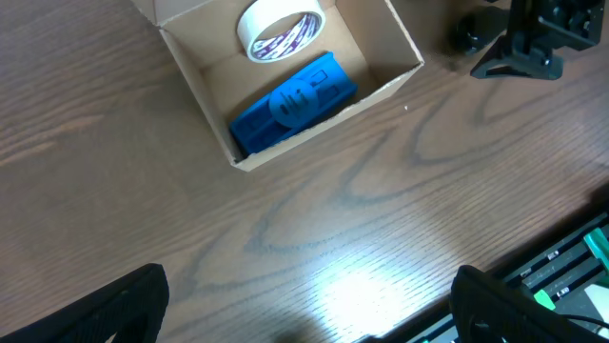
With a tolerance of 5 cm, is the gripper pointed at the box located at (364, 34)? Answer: nope
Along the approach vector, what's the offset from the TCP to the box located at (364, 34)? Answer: 31.0 cm
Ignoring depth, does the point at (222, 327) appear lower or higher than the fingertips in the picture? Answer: lower
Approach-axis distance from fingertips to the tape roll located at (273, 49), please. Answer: 29.6 cm
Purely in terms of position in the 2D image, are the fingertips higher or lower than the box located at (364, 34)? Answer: lower
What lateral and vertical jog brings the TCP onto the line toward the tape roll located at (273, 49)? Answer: 3.6 cm left, 4.4 cm up
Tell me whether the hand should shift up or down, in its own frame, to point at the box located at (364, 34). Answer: up
